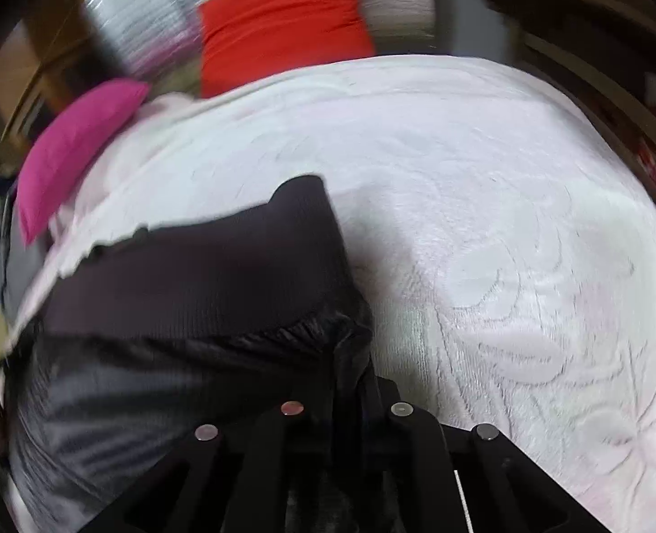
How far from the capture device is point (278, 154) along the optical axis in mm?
255

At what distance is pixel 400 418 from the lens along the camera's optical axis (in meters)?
0.072

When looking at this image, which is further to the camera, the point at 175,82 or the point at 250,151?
the point at 175,82

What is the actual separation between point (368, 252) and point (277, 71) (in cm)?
50.2

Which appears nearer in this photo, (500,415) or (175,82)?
(500,415)

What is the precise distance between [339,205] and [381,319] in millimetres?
90

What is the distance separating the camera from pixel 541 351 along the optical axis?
113 mm

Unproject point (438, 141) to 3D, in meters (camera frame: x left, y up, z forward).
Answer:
(-0.094, 0.111, 0.213)

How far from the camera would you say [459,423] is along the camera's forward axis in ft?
0.357

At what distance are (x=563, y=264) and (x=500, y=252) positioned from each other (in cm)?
4.8

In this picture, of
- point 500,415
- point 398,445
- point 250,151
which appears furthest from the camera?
point 250,151

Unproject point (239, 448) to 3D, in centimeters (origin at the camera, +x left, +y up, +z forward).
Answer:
(2.6, -5.0, 6.3)

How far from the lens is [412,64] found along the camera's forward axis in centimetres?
33.9

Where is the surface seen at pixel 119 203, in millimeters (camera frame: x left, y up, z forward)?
(320, 101, 335)

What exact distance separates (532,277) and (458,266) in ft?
0.161

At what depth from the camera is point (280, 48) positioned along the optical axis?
447mm

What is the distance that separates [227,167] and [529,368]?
12.09 inches

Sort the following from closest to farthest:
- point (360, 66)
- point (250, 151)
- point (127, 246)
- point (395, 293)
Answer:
point (395, 293)
point (127, 246)
point (250, 151)
point (360, 66)

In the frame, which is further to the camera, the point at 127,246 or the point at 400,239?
the point at 127,246

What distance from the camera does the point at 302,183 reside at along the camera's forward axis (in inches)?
6.91

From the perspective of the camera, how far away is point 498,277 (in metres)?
0.141

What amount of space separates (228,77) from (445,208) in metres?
0.565

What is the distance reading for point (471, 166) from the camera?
7.48 inches
